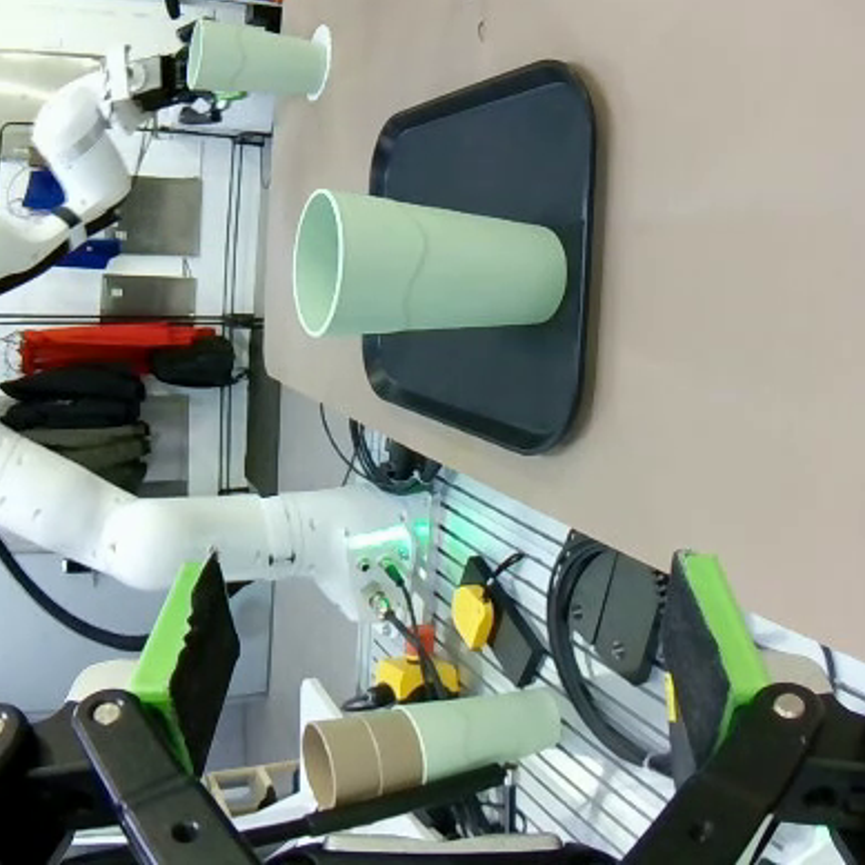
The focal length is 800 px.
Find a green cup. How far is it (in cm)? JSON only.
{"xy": [383, 265], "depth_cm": 44.2}
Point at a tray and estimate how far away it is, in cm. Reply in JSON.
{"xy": [501, 147], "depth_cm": 57.8}
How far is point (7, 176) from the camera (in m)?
3.763
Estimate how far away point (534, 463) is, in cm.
54.1
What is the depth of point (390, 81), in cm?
76.5
